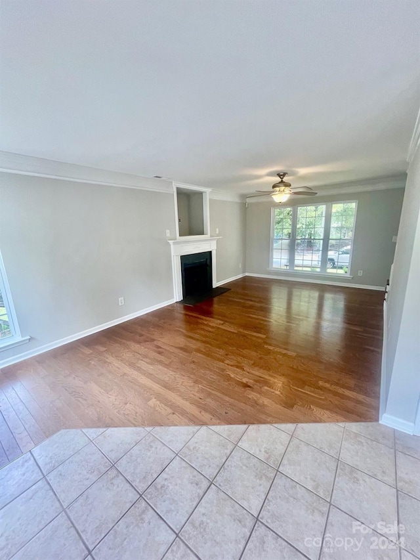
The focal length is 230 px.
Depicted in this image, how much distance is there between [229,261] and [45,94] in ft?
17.0

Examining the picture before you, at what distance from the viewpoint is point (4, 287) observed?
261 cm

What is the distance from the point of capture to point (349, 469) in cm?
145

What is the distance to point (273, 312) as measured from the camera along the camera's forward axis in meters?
4.06

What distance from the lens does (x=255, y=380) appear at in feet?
7.57

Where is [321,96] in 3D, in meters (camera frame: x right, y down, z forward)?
(0.75, -1.23, 1.54)

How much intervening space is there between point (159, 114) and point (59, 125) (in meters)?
0.86

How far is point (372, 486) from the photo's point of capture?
1.35 metres

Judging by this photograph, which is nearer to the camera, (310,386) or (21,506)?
(21,506)

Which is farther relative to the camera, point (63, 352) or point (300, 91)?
point (63, 352)

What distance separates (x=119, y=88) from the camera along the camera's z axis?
1.42m

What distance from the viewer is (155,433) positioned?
1759mm

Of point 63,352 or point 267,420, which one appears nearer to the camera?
point 267,420

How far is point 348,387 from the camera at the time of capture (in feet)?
7.10

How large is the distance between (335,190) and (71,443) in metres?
6.29

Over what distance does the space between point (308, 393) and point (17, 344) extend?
10.7 ft

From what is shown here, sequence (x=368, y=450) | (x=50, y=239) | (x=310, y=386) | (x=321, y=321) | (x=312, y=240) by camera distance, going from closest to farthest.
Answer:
1. (x=368, y=450)
2. (x=310, y=386)
3. (x=50, y=239)
4. (x=321, y=321)
5. (x=312, y=240)

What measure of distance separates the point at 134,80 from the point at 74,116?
0.72 meters

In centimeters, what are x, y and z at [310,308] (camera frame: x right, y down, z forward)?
(186, 52, 425)

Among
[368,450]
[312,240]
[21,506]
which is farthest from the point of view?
[312,240]

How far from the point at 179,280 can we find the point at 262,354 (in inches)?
98.8

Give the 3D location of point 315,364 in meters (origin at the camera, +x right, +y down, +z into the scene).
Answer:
(1.17, 0.94, 2.54)

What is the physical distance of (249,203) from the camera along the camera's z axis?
6.66 metres
